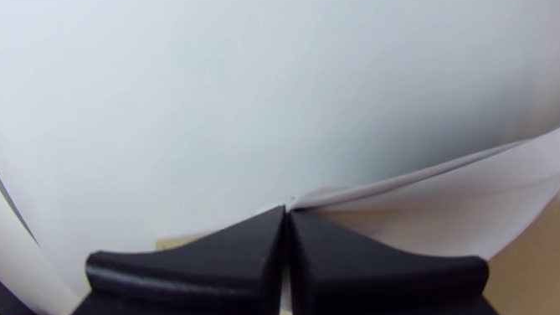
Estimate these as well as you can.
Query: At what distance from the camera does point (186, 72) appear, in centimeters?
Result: 40.6 cm
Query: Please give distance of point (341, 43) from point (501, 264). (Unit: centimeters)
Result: 49.9 cm
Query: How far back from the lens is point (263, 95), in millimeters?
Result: 447 mm
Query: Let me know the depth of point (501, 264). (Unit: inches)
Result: 15.6 in
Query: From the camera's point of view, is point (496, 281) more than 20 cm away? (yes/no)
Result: yes
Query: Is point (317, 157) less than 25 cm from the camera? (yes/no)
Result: no
